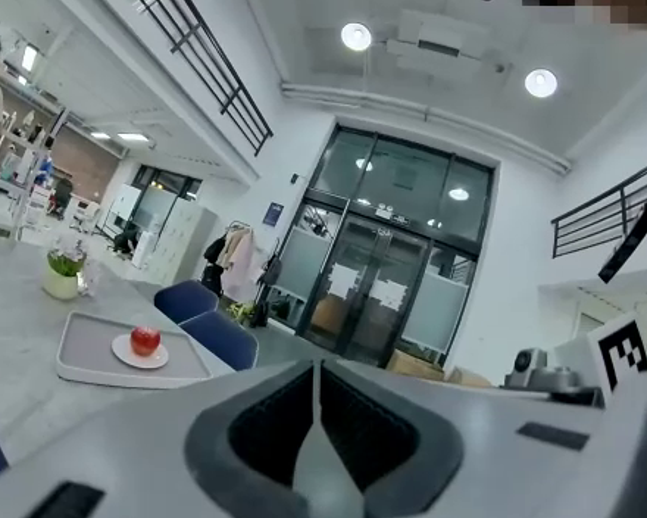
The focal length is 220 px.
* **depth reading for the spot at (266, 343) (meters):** 3.15
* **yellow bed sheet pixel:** can't see any yellow bed sheet
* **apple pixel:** (146, 340)
